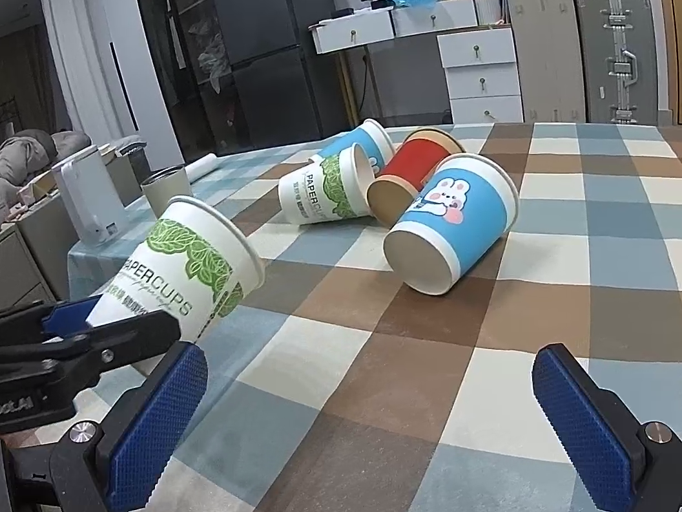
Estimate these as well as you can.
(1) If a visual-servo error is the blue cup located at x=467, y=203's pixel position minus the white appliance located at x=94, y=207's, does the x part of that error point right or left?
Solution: Right
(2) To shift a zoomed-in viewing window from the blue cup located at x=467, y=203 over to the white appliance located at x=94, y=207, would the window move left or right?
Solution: Left
